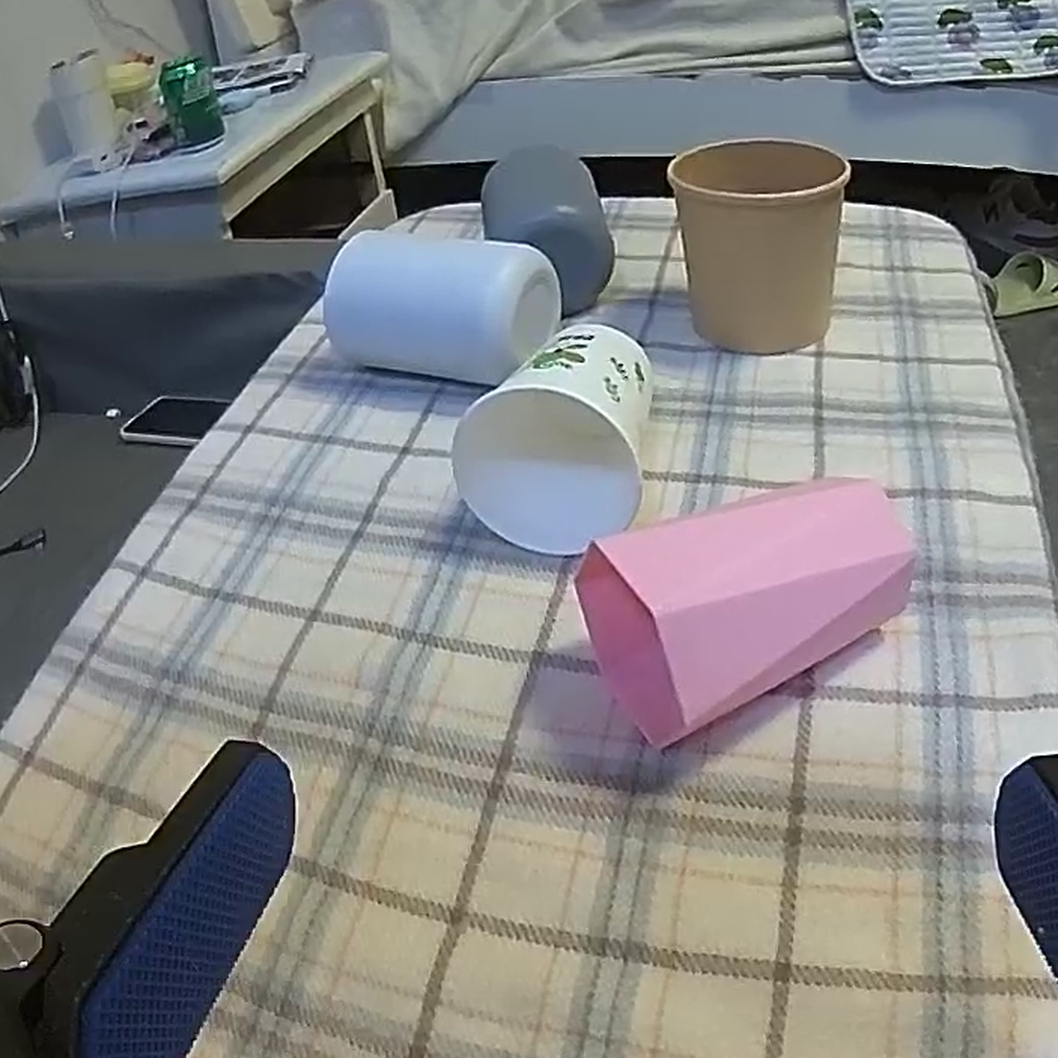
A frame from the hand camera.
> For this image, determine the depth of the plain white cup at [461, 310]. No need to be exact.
412 mm
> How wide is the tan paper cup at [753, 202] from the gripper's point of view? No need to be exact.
73 mm
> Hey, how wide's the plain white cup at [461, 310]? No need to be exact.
66 mm
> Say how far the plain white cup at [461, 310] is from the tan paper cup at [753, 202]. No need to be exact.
141 mm
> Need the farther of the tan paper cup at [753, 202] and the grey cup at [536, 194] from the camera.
The grey cup
